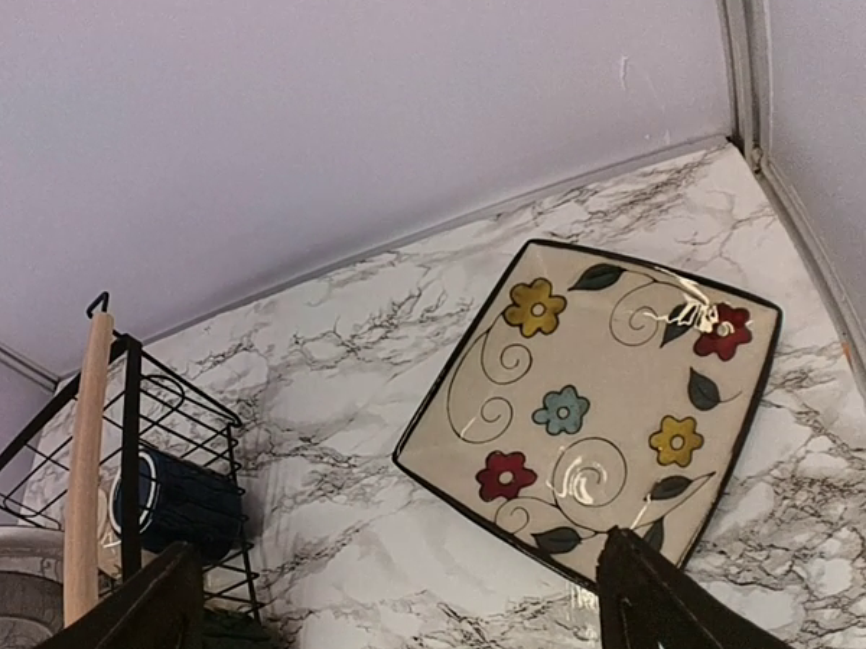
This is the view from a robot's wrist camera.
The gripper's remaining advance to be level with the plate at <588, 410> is 18.7 centimetres.
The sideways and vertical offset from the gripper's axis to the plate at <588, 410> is 12.8 centimetres right and 9.9 centimetres down.
